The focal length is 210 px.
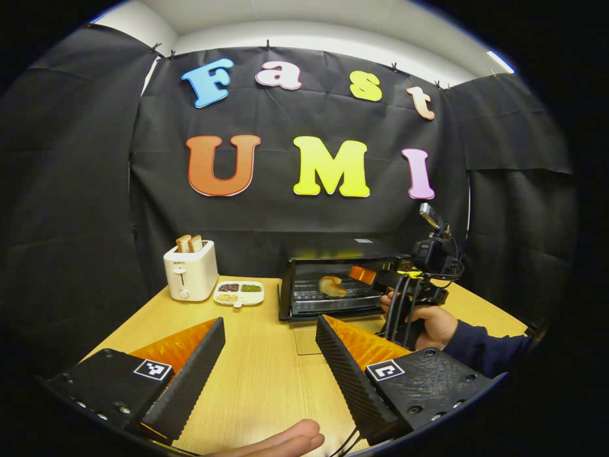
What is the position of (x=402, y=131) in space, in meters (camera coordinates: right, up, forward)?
(0.510, 0.542, 0.861)

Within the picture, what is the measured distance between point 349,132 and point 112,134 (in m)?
0.975

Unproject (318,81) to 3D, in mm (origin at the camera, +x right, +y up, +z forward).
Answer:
(102, 787, 760)

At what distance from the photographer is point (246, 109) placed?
724 millimetres

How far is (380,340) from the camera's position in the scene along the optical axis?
0.344 feet

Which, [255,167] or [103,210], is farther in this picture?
[255,167]

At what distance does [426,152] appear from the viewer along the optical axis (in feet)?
2.855

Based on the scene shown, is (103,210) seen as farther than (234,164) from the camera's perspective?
No

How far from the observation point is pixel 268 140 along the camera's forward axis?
2.512 feet

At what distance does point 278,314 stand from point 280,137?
2.382 ft

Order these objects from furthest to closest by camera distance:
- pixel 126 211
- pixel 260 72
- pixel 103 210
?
pixel 260 72 > pixel 126 211 > pixel 103 210

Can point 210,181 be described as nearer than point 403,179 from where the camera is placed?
Yes

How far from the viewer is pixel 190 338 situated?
98 millimetres

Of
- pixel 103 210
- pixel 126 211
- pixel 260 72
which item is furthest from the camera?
pixel 260 72

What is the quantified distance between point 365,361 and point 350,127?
96.0 centimetres

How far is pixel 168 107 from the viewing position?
61.2 centimetres

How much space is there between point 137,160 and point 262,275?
765 mm

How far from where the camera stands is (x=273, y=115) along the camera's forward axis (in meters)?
0.752

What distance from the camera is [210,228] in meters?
0.765

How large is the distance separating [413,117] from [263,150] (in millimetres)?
817

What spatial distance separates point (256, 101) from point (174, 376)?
0.973 meters

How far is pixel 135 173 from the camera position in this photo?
60.7 cm

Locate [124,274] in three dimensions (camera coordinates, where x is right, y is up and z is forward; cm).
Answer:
(-69.1, -20.8, 57.2)
